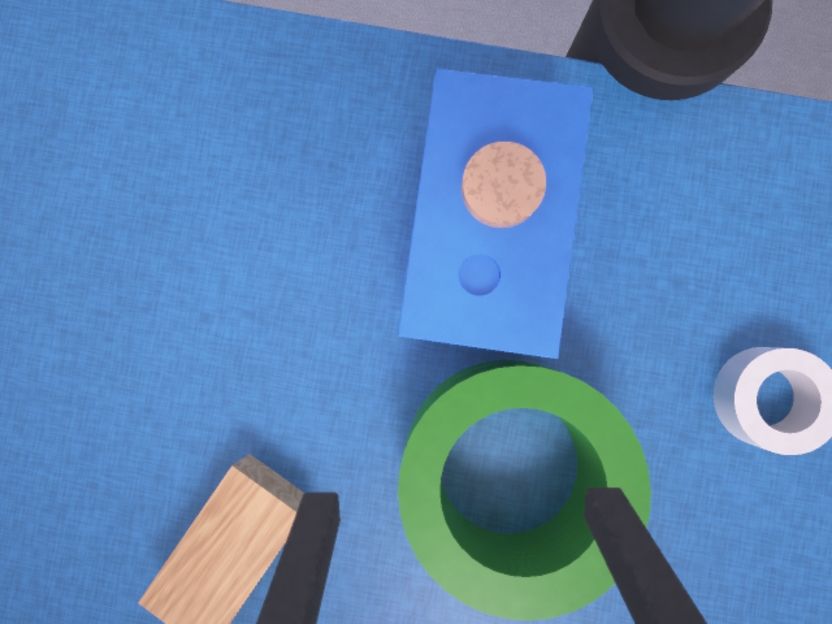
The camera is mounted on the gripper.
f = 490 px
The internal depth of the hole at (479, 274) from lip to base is 0.3 cm.
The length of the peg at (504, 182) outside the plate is 0.9 cm.
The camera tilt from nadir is 3°.
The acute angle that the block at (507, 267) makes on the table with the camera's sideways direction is 82°.
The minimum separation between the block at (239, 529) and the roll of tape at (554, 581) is 5.2 cm.
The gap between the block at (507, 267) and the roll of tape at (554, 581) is 0.5 cm.
